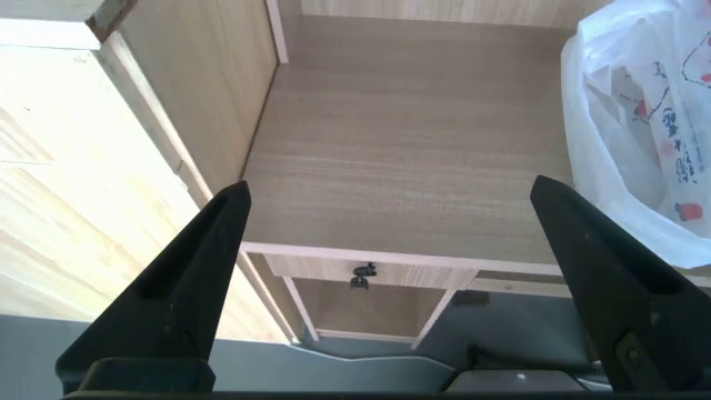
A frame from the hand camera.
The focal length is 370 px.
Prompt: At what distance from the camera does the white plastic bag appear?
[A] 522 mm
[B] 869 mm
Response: A

